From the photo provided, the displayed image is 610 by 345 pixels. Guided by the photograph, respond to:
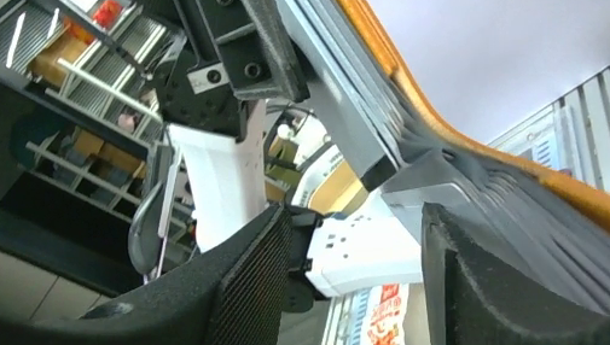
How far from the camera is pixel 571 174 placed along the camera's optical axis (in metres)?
0.581

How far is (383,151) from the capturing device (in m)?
0.134

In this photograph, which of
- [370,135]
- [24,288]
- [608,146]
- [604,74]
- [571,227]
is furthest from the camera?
[24,288]

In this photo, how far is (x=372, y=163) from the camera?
0.468ft

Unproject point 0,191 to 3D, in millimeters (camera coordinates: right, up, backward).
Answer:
(-2177, -127, -4094)

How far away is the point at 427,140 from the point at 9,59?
15.304ft

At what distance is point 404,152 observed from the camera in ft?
0.424

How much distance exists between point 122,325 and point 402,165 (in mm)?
85

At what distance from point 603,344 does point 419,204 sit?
108mm

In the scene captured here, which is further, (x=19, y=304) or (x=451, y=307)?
(x=19, y=304)

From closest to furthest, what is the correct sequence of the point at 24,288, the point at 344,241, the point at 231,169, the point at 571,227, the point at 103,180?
the point at 571,227
the point at 231,169
the point at 344,241
the point at 24,288
the point at 103,180

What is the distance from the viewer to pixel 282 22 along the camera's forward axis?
0.147m

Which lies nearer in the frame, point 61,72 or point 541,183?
point 541,183

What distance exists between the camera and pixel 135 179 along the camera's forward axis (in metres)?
4.667

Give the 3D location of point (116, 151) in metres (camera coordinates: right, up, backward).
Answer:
(-1.539, 0.183, -4.557)

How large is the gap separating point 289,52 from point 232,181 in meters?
0.272

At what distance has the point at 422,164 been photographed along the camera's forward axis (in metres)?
0.129

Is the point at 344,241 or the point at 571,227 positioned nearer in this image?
the point at 571,227

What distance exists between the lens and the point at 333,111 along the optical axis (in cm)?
14.7

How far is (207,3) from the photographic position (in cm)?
20.4

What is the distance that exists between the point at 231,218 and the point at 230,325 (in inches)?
14.09

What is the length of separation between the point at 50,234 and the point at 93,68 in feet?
4.297

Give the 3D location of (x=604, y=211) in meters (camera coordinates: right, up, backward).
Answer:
(0.067, -0.009, -0.108)
